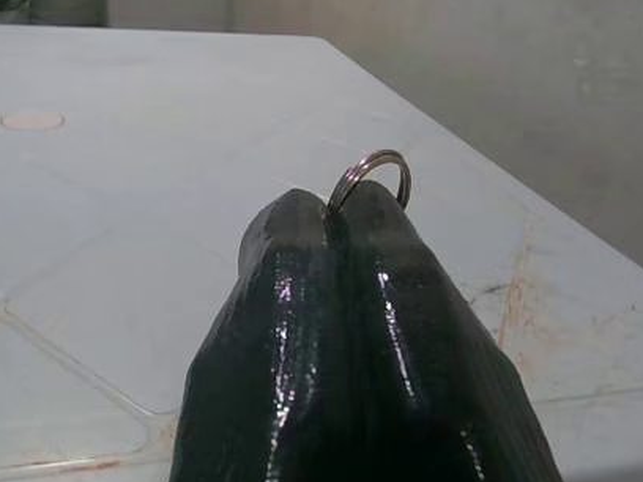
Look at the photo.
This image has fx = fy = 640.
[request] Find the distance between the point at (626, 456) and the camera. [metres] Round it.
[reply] About 0.29 metres.
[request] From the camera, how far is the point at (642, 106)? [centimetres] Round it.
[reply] It's 56 centimetres away.
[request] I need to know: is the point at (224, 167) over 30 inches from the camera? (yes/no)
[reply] No.
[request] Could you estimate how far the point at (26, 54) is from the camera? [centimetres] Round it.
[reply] Around 78 centimetres.
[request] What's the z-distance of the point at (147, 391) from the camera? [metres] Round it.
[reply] 0.26 metres from the camera.
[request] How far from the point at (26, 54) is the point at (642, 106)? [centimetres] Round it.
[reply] They're about 70 centimetres apart.
